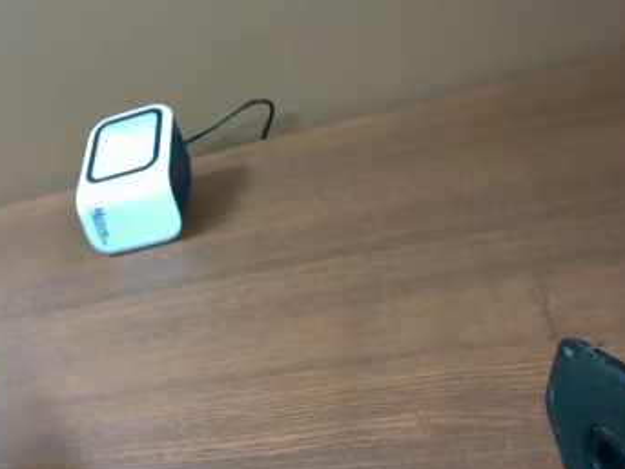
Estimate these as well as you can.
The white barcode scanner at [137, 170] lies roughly 43.1 centimeters from the fingertips.
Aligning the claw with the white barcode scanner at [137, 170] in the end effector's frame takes 11.2 centimeters to the left and 15.9 centimeters down.
